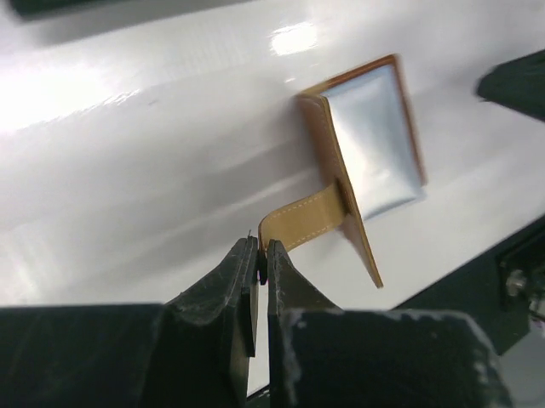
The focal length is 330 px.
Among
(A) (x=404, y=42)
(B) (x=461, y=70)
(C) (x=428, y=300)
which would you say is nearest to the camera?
(A) (x=404, y=42)

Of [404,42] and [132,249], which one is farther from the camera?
[404,42]

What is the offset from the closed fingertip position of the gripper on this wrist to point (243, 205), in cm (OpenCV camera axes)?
(-1.5, -1.7, 6.5)

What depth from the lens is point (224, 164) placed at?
0.204m

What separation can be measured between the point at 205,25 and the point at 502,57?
0.255 meters

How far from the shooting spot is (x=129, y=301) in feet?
0.654

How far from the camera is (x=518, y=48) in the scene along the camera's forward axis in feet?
0.945

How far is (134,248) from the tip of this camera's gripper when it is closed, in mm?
89

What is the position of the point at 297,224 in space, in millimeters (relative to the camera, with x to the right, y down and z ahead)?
(11, 9, 161)

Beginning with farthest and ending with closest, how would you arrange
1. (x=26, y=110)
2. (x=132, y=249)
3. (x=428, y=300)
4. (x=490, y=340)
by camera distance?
(x=490, y=340) → (x=428, y=300) → (x=132, y=249) → (x=26, y=110)

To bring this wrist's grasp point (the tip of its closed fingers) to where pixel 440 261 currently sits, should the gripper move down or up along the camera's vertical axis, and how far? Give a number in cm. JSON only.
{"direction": "down", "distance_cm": 3.4}

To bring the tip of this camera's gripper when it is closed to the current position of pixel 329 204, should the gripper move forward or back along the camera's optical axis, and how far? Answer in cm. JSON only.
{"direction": "forward", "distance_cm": 2.6}

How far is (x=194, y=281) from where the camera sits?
0.697 feet

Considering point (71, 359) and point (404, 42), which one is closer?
point (71, 359)

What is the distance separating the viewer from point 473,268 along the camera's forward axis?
0.325 m

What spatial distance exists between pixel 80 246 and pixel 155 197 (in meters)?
0.048

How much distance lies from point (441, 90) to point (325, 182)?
0.414 ft

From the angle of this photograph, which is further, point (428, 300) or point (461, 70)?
point (428, 300)

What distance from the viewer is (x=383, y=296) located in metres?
0.282

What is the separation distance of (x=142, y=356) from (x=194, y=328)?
12 mm

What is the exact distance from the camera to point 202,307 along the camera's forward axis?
0.242 feet

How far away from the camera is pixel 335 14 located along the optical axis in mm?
213

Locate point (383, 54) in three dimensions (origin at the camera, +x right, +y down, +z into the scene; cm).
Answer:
(7.6, -10.6, 23.2)

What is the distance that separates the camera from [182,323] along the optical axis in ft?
0.129

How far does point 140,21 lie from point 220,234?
12.6 centimetres

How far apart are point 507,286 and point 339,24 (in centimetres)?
31.2

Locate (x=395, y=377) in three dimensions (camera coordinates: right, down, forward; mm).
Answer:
(11, 16, 30)
